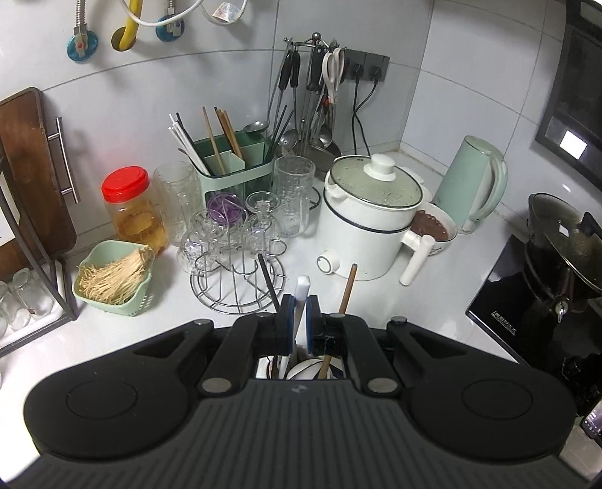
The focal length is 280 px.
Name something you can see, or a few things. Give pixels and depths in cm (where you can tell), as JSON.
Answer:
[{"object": "white mug", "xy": [314, 367]}, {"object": "black chopstick", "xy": [269, 282]}, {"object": "pale green kettle", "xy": [474, 181], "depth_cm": 60.4}, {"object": "green basket", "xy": [113, 278], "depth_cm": 38.2}, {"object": "red-lidded jar", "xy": [132, 211], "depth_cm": 42.9}, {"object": "hanging tool stand", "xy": [312, 98], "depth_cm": 54.5}]

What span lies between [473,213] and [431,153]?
415 millimetres

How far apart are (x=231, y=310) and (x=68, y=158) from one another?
1.269ft

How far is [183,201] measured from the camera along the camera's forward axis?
45.9cm

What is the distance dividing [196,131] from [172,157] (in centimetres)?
7.3

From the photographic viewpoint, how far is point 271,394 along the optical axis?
0.059m

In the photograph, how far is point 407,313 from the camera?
48.6 cm

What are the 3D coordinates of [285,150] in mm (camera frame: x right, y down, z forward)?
(-32, -190, 595)

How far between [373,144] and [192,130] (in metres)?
0.649

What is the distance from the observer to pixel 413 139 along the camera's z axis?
3.283 feet

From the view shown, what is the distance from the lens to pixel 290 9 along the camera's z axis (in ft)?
1.502

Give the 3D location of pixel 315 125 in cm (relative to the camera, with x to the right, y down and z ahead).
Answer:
(3.2, -24.0, 57.4)

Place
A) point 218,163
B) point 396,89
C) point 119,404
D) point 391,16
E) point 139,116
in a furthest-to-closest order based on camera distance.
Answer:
1. point 396,89
2. point 391,16
3. point 218,163
4. point 139,116
5. point 119,404

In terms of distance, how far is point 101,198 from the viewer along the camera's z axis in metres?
0.459

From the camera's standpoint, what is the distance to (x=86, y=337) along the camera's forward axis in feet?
1.159

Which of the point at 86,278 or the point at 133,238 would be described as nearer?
the point at 86,278

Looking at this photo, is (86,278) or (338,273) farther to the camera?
(338,273)

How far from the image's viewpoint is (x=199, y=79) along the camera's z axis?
454 mm
